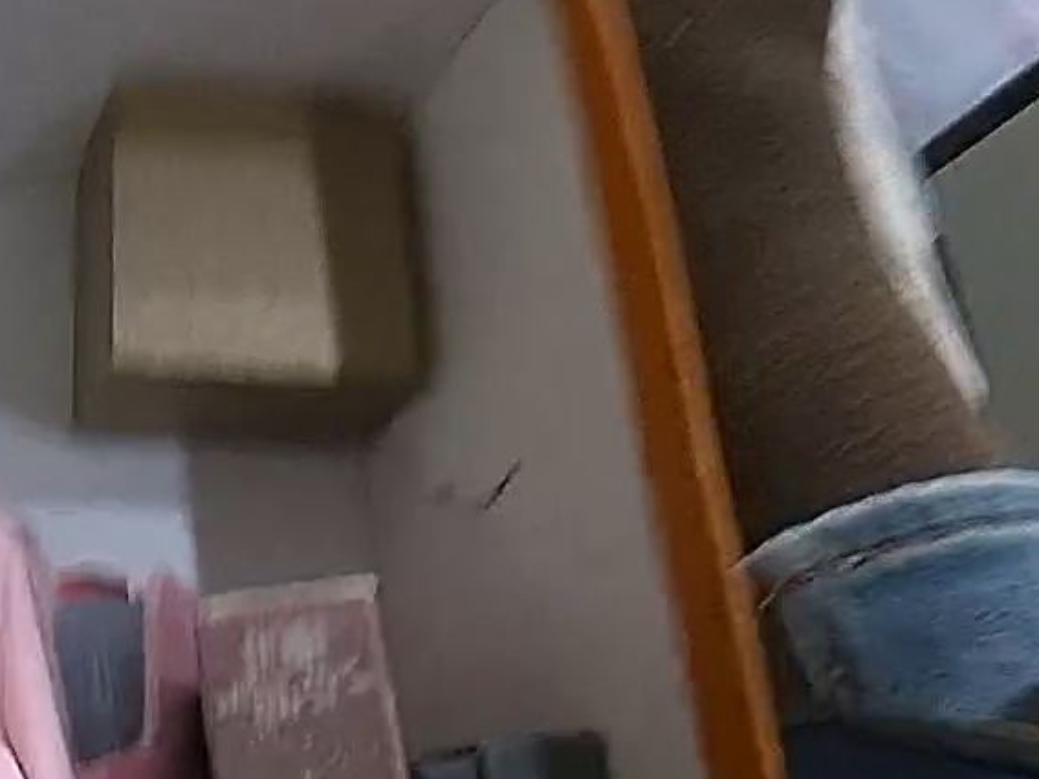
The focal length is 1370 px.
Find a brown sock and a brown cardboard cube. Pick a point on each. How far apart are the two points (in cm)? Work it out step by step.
Brown sock: pixel (836, 396), depth ≈ 30.4 cm
Brown cardboard cube: pixel (246, 230), depth ≈ 22.1 cm
Offset across the image ≈ 13.0 cm
Depth offset = 30.4 - 22.1 = 8.3 cm
Distance = sqrt(offset across the image^2 + depth offset^2) = sqrt(13.0^2 + 8.3^2) = 15.4 cm
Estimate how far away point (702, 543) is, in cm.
17.3
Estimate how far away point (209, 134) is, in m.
0.221
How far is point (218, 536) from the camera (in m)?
0.246
